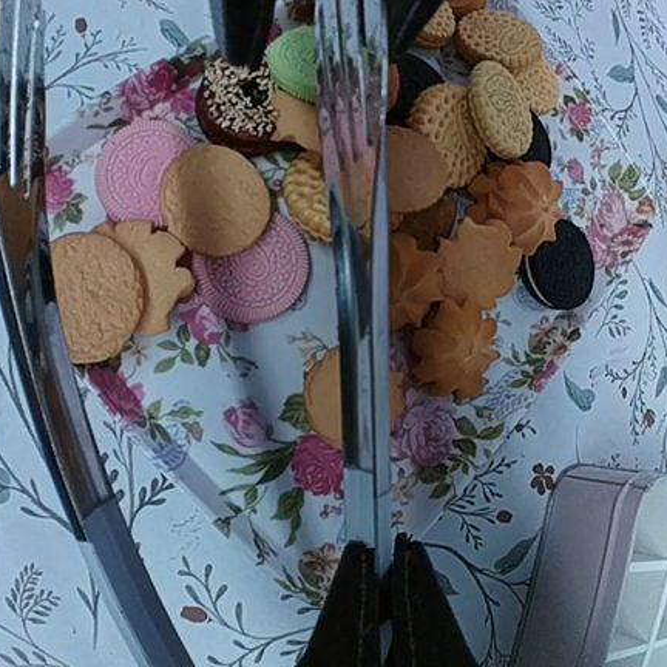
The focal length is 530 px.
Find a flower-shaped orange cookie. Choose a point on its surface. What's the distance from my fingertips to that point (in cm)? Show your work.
Where the fingertips would meet: at (385, 563), depth ≈ 9.3 cm
Flower-shaped orange cookie: at (454, 349), depth ≈ 21.2 cm
Ahead = object depth - fingertip depth = 21.2 - 9.3 = 11.9 cm
Right of the fingertips ≈ 2.9 cm
Down from the fingertips ≈ -3.0 cm
Distance = sqrt(ahead^2 + right^2 + down^2) = sqrt(11.9^2 + 2.9^2 + (-3.0)^2) = 12.6 cm
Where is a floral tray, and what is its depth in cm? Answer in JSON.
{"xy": [207, 392], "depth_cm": 18.5}
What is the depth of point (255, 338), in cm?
19.5
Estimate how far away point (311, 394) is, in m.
0.19
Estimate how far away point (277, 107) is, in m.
0.18
